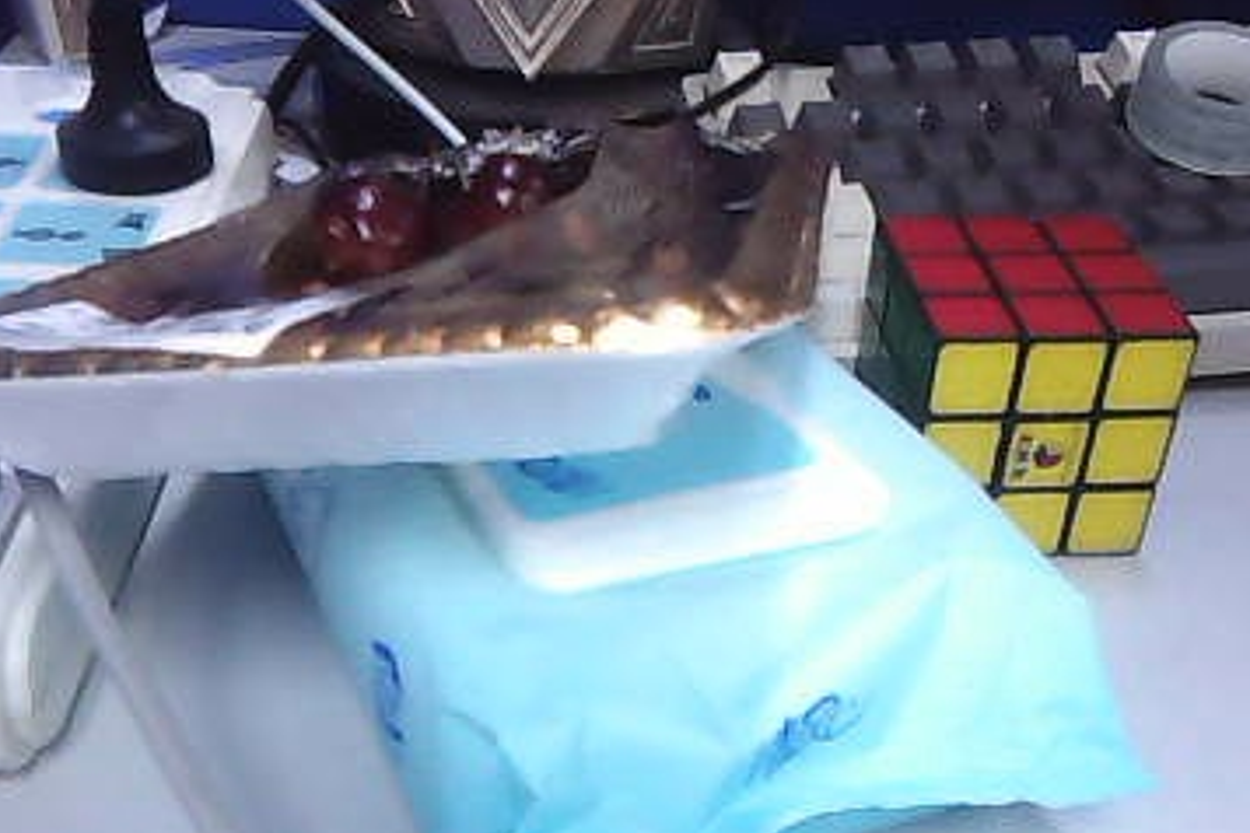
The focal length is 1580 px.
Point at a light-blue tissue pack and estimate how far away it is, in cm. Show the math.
Position in the image: (617, 743)
Edge pixels: (384, 723), (1028, 543)
Size in pixels = √((1028 − 384)² + (723 − 543)²) = 669 px
Physical size ≈ 11.4 cm
Depth = focal length × physical size ÷ size in pixels = 1580 × 11.4 ÷ 669 = 26.9 cm
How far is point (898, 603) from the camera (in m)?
0.269
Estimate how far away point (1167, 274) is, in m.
0.394
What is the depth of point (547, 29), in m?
0.478
